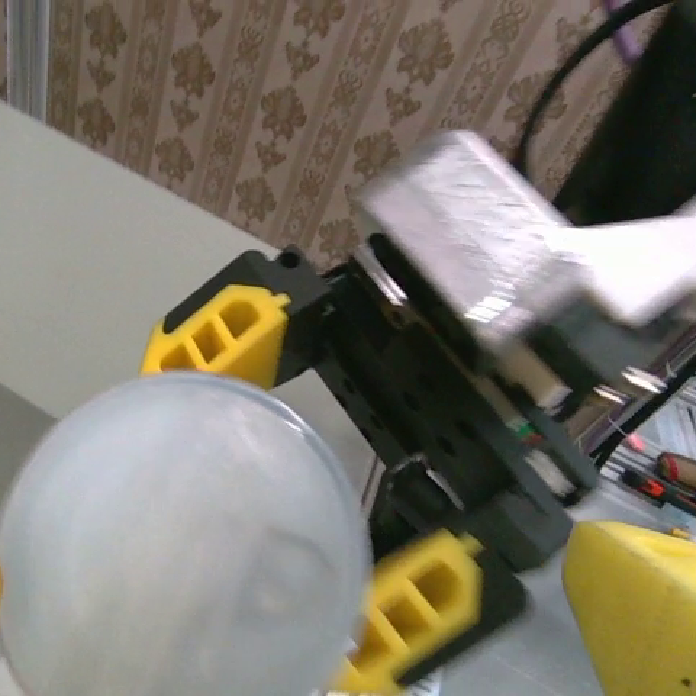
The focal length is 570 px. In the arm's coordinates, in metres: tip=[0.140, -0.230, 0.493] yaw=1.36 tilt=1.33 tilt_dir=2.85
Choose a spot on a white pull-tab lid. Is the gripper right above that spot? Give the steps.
White pull-tab lid: pixel (183, 540)
Going straight down, the gripper lands at: (256, 600)
Gap right in the picture ~ -0.015 m
Gap up in the picture ~ 0.009 m
Picture right, in the arm's axes = (cos(yaw), sin(yaw)) = (cos(1.36), sin(1.36)) = (0.209, 0.978)
Picture up, in the arm's axes = (-sin(yaw), cos(yaw)) = (-0.978, 0.209)
Move = gap right * picture right + gap up * picture up = -0.015 * (0.209, 0.978) + 0.009 * (-0.978, 0.209) = (-0.012, -0.013) m
Target = tip + move = (0.140, -0.230) + (-0.012, -0.013) = (0.128, -0.243) m
Distance to move = sqrt((-0.012)**2 + (-0.013)**2) = 0.018 m
Lined up (within 0.02 m)? 0.018 < 0.02, so yes
